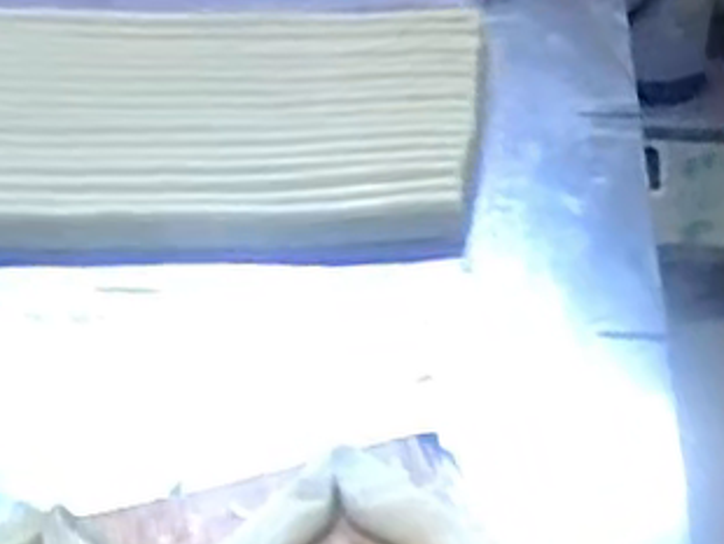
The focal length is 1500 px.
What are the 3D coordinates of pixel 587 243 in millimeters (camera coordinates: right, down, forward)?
(126, -16, 838)

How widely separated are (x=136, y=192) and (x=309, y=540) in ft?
0.978

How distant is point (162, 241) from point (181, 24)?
273 mm

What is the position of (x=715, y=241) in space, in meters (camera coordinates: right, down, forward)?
(0.476, -0.041, 2.001)

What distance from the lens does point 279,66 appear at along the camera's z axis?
99.9 cm

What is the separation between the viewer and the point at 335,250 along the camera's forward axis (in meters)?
0.859

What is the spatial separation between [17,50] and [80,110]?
0.398 feet

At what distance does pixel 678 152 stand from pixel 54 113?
146.3 centimetres

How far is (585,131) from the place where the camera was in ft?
3.110

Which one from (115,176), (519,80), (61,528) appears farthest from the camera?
(519,80)

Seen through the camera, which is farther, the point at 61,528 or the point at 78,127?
the point at 78,127

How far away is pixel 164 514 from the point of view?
67.0 centimetres

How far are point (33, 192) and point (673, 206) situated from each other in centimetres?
124.1

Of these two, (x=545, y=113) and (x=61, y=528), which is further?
(x=545, y=113)

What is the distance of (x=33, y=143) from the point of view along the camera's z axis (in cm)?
92.4

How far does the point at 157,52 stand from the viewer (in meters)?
1.052

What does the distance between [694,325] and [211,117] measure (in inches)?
52.32

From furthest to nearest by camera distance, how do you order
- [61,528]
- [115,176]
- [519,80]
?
[519,80] → [115,176] → [61,528]

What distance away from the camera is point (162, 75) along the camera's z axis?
101.0 centimetres

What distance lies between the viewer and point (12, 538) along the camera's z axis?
63.3 centimetres

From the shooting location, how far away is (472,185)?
2.938 ft

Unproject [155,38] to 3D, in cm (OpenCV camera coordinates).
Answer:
(-14.3, -16.1, 107.4)
